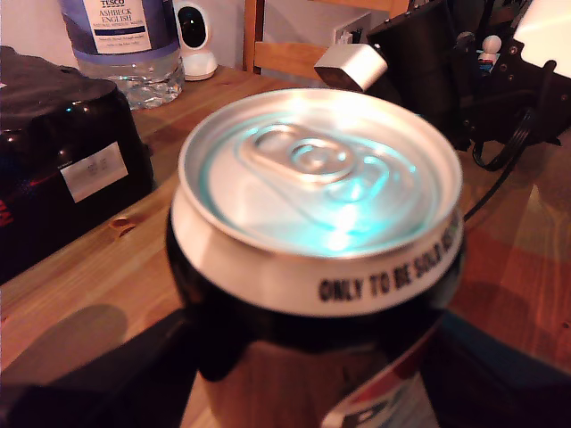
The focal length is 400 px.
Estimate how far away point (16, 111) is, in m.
0.345
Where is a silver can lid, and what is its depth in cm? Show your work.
Pixel: (312, 173)
Edges: (179, 173), (460, 173)
Span in pixels = 460 − 179 = 281 px
True span ≈ 5.1 cm
Distance from the camera = focal length × true span / span in pixels = 400 × 5.1 / 281 = 7.3 cm
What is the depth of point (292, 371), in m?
0.071
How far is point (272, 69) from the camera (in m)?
0.819
